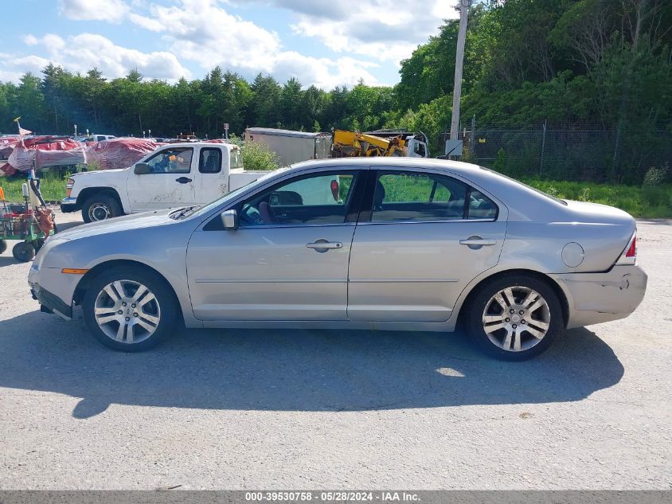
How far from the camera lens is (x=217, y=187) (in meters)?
11.4

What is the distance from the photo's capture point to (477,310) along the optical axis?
4.68 metres

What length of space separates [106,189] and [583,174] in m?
19.5

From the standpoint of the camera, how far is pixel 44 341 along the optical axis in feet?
16.9

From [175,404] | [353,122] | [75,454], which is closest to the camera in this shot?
[75,454]

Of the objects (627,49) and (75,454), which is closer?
(75,454)

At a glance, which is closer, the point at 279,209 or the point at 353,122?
the point at 279,209

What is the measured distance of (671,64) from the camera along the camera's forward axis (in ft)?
79.7

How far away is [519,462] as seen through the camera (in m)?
3.27

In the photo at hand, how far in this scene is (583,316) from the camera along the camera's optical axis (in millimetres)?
4643

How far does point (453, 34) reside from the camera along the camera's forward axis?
181ft

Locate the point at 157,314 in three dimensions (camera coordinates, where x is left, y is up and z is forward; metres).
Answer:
(1.52, -0.53, 4.84)

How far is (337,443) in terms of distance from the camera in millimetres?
3457

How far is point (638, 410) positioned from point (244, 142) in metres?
18.5

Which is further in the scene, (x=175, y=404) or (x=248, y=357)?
(x=248, y=357)

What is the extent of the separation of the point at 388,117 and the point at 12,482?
57.2 m

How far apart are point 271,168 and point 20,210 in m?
10.2

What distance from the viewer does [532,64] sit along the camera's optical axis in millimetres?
33179

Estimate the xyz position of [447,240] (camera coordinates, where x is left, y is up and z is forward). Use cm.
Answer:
(-90, 9, 460)

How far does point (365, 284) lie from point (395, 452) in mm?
1589

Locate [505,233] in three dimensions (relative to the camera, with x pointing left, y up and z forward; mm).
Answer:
(-1375, 148, 4604)

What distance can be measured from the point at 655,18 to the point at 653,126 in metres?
7.31

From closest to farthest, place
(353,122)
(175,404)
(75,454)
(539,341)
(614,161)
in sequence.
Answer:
(75,454) < (175,404) < (539,341) < (614,161) < (353,122)
